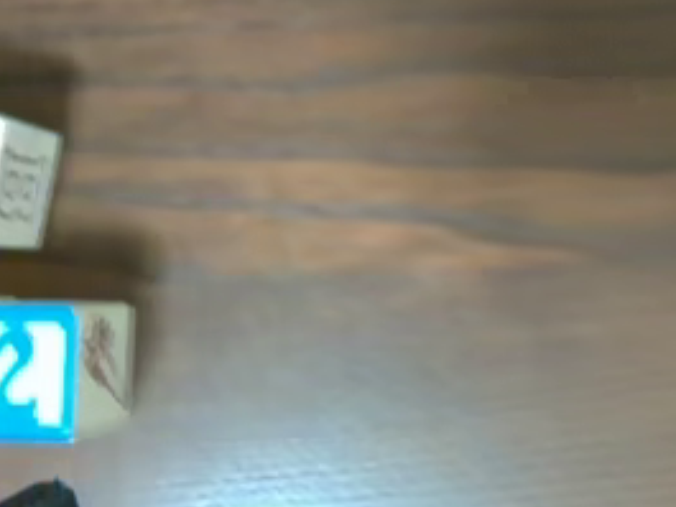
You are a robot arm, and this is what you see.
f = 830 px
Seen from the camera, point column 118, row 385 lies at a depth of 8.5 inches.
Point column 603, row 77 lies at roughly 8.0 inches from the camera.
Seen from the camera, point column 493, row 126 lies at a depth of 8.2 inches.
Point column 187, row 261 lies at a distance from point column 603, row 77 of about 4.6 inches.
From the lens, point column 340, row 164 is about 8.5 inches away.
